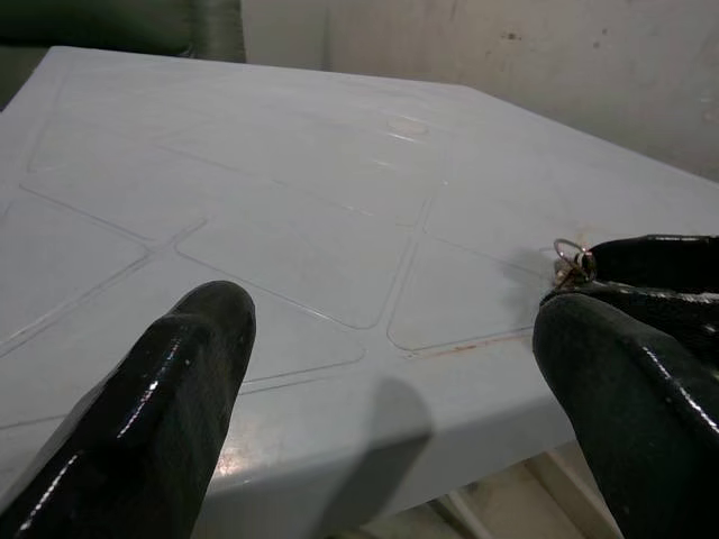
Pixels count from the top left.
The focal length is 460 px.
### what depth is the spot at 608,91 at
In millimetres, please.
875 millimetres

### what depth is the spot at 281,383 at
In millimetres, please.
159 millimetres

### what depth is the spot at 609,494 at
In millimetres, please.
76 millimetres

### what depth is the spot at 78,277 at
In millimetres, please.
195 millimetres

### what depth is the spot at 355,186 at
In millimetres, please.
349 millimetres

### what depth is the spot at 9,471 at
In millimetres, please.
117 millimetres

